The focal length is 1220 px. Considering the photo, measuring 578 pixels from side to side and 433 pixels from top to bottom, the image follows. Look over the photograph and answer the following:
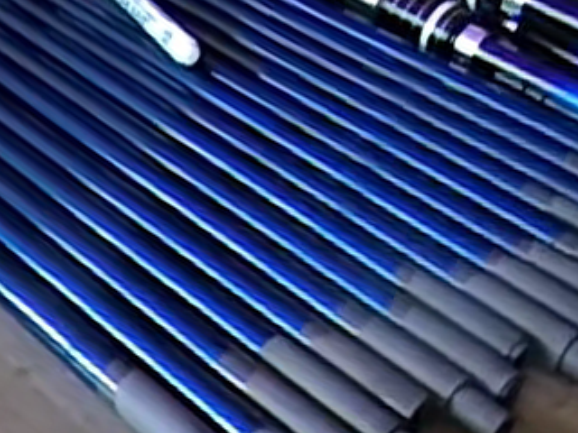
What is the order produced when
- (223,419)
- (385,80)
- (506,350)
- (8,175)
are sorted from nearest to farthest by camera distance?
(223,419), (506,350), (8,175), (385,80)

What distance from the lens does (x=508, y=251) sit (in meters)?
0.458

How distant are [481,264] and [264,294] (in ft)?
0.271

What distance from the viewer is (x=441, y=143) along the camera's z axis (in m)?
0.522

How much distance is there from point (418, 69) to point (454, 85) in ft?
0.059

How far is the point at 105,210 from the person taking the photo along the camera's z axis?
0.449 meters

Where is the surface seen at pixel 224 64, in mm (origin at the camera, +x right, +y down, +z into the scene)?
(-29, -69, 546)

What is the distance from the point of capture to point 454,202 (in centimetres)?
48.6

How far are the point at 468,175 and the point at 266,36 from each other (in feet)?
0.420

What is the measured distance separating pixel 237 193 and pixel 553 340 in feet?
0.416

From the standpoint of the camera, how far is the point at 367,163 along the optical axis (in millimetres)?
500

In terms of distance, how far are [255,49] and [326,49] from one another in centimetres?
3.3

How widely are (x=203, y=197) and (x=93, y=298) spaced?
72mm

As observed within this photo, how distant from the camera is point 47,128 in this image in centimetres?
48.7

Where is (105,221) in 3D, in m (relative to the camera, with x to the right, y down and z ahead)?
(-0.067, 0.002, 0.446)

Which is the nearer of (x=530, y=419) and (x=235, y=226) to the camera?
(x=530, y=419)

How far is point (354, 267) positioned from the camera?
441 mm

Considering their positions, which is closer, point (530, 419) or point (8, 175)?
point (530, 419)

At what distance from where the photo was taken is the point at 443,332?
41.5 centimetres

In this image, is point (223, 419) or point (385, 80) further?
point (385, 80)

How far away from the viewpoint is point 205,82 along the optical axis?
1.741ft

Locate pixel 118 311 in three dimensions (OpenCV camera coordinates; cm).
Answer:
(-5.7, 3.2, 40.4)

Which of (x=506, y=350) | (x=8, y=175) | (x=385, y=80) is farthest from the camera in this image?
(x=385, y=80)
